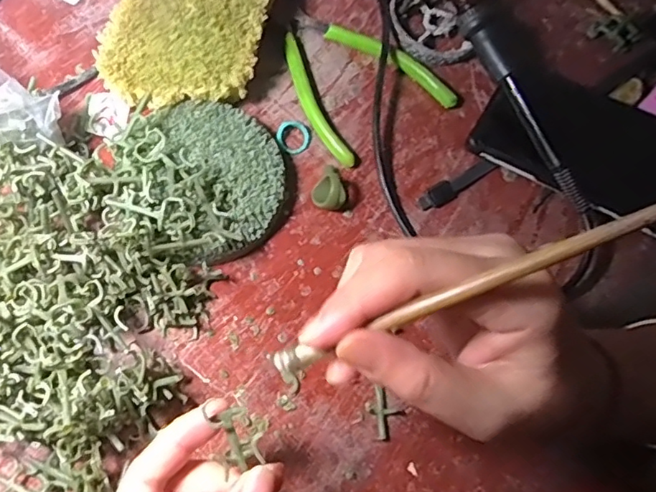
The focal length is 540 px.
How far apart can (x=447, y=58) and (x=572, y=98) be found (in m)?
0.090

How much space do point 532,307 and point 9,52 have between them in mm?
351

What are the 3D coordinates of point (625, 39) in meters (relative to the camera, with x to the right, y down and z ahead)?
(0.212, -0.155, 0.451)

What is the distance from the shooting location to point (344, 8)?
0.409m

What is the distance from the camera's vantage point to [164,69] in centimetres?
32.1

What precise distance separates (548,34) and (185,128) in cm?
28.9

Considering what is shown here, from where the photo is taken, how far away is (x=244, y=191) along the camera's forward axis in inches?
12.51

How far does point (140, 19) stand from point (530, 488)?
0.356 metres

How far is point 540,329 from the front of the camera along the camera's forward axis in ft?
0.683

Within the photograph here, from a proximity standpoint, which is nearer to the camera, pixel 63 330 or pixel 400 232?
pixel 63 330

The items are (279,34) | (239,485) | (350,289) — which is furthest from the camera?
(279,34)

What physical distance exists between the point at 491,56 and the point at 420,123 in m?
0.059

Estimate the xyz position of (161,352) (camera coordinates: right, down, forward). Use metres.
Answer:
(-0.098, 0.061, 0.300)

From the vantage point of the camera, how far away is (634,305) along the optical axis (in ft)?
1.233

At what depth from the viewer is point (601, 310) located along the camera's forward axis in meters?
0.377

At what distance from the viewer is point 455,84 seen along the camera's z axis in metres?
0.406

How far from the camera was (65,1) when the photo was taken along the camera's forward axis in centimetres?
35.6

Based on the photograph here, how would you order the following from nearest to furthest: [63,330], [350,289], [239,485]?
[350,289] < [239,485] < [63,330]

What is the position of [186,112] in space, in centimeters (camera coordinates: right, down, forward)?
(-9.1, -8.5, 32.6)

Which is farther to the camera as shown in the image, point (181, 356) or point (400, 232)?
point (400, 232)

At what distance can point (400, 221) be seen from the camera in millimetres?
359

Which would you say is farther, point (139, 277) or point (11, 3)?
point (11, 3)

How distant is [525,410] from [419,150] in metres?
0.208
